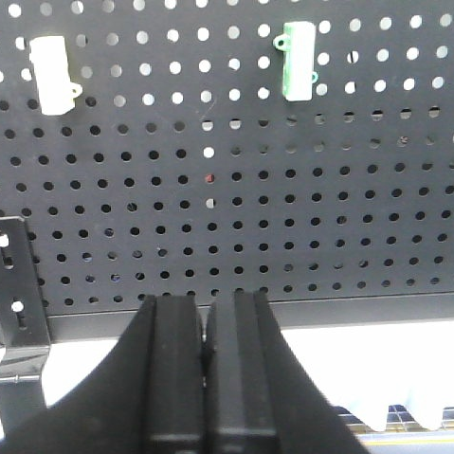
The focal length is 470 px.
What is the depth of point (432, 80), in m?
0.261
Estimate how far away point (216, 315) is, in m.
0.099
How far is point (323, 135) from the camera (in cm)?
27.0
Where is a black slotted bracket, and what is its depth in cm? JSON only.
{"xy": [10, 276], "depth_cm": 29.5}
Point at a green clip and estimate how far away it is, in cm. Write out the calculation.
Pixel: (299, 59)
Edges: (294, 22), (296, 100)
Size in the image = √((296 − 294)² + (100 − 22)²) = 78 px
Actual size ≈ 4.0 cm
Depth = focal length × actual size / size in the image = 470 × 4.0 / 78 = 24.1 cm
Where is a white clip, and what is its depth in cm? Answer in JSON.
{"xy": [54, 75], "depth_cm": 24.0}
